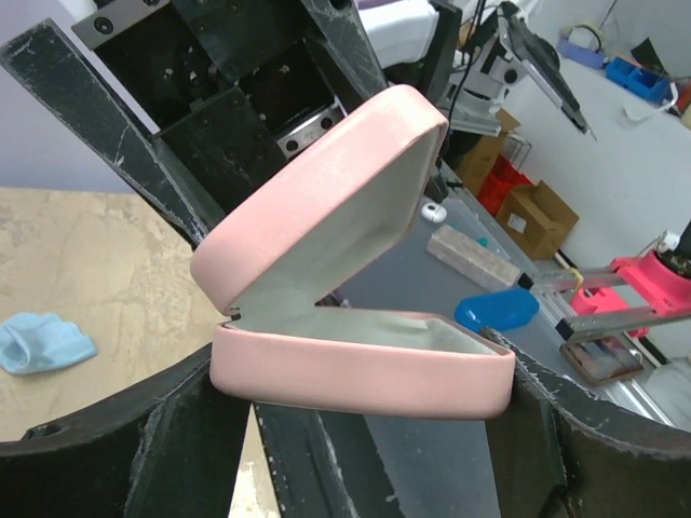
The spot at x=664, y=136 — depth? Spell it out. two hundred six centimetres
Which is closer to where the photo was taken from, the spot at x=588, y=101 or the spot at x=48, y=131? the spot at x=48, y=131
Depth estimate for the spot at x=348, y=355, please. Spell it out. nine centimetres
